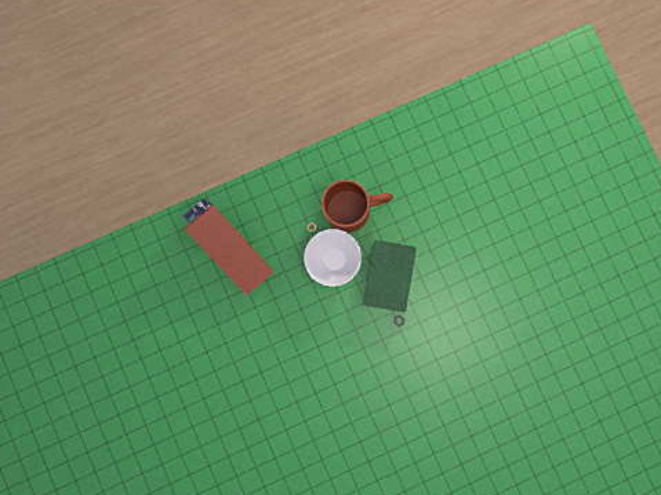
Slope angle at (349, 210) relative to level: 0 degrees
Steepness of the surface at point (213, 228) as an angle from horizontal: 22 degrees
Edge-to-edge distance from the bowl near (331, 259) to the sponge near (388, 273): 1.8 centimeters
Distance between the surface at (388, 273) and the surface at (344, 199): 13.8 centimeters
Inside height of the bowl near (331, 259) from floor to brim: 4.1 centimeters
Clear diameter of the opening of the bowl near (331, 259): 8.1 centimeters
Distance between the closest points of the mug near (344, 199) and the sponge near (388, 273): 3.1 centimeters
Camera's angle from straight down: 7 degrees
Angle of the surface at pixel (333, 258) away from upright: 89 degrees
